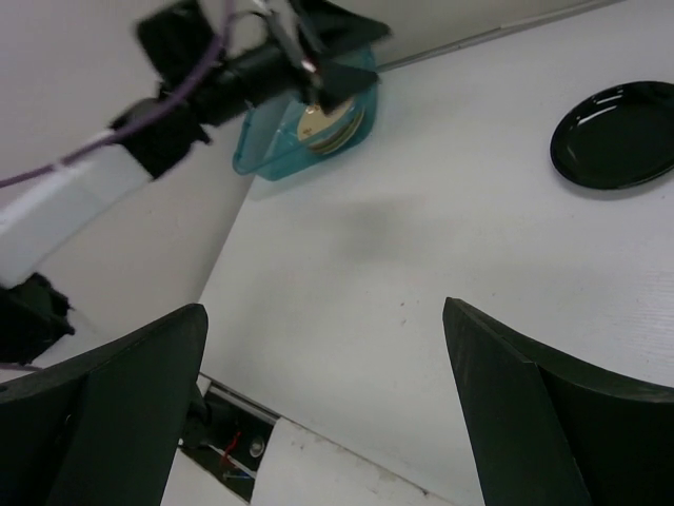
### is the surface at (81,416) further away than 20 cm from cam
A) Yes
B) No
B

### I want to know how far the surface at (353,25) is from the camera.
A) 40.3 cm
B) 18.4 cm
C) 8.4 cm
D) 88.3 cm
A

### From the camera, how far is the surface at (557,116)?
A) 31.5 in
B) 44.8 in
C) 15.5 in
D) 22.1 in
D

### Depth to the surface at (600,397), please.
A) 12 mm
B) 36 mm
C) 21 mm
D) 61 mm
D

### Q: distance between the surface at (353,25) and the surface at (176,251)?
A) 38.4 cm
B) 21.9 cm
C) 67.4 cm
C

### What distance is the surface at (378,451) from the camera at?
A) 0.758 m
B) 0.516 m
B

